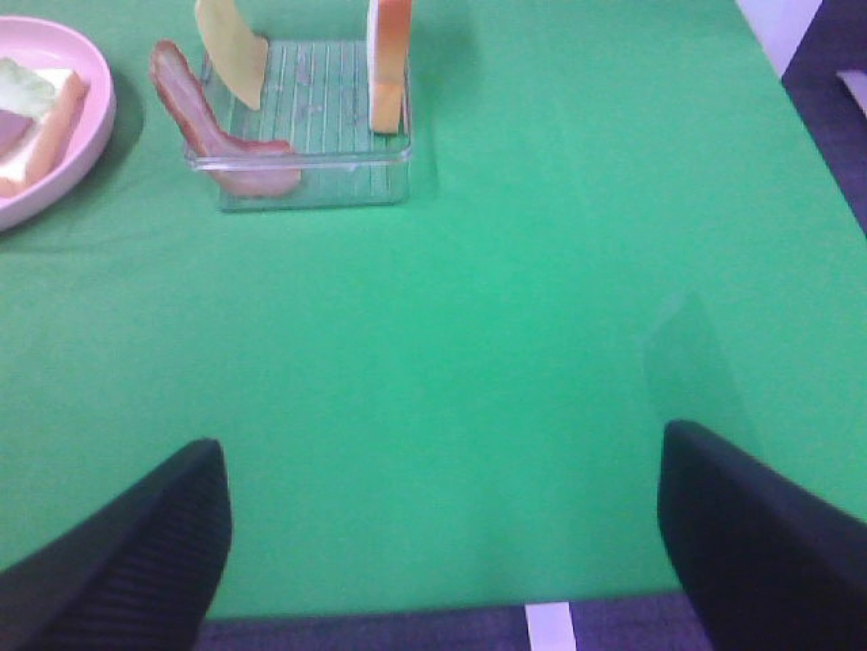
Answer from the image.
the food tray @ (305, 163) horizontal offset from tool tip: 0.07 m left.
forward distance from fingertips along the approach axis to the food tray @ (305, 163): 0.30 m.
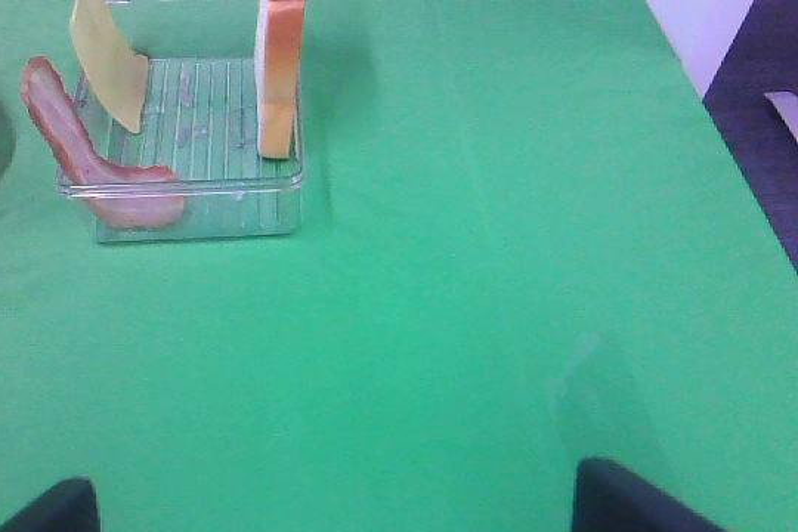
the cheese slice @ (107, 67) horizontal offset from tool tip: 0.13 m left.
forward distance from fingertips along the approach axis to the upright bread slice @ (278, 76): 0.34 m.
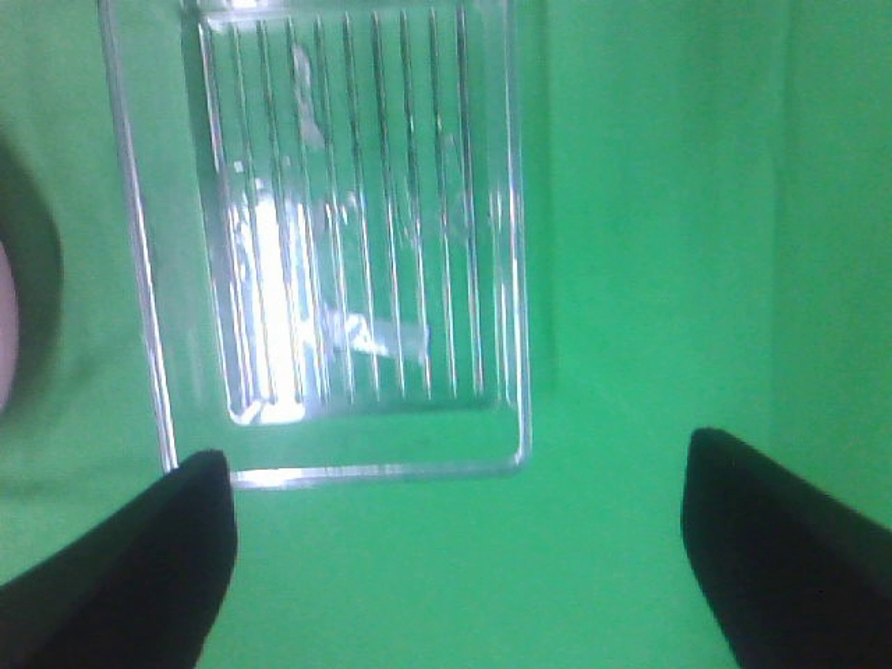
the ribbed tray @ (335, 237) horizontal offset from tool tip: 0.04 m left.
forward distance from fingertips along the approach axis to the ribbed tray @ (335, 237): 0.18 m.
